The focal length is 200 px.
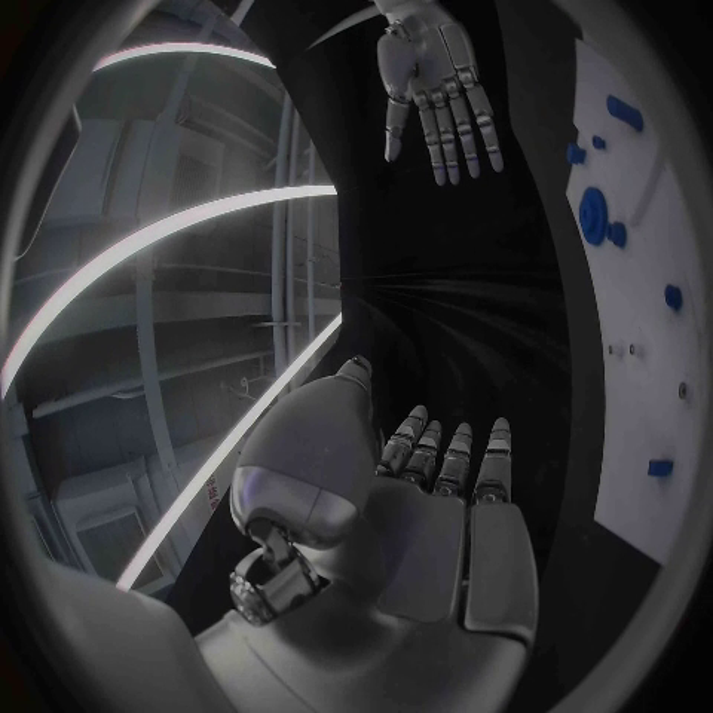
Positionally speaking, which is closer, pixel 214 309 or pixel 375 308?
pixel 375 308

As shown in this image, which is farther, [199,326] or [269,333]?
[269,333]

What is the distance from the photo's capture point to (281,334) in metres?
2.424

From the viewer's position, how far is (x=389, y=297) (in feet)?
4.158

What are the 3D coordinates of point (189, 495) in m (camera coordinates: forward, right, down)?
(0.917, -1.081, 0.695)

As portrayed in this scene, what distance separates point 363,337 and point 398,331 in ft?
0.837

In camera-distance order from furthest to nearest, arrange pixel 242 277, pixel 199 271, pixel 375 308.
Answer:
pixel 242 277, pixel 199 271, pixel 375 308

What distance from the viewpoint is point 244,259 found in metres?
2.167

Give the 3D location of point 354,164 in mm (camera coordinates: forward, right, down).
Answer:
(1118, -31, -1039)

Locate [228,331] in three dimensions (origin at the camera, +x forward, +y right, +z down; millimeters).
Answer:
(2044, -1500, -252)

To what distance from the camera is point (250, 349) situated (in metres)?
2.326

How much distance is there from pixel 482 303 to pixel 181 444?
2839 mm

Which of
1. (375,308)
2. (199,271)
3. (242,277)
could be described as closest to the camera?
(375,308)

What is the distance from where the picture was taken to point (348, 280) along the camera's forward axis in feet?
5.113

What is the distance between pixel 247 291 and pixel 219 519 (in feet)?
7.070

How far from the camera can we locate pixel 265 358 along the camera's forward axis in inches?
99.16

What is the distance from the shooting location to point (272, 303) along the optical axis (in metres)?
2.382

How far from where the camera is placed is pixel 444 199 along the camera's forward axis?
36.41 inches

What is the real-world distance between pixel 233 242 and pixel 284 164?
4.042ft

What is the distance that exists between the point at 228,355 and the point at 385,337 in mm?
1880

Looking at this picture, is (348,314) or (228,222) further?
(228,222)

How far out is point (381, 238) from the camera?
128.0cm

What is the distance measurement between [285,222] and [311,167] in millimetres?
738
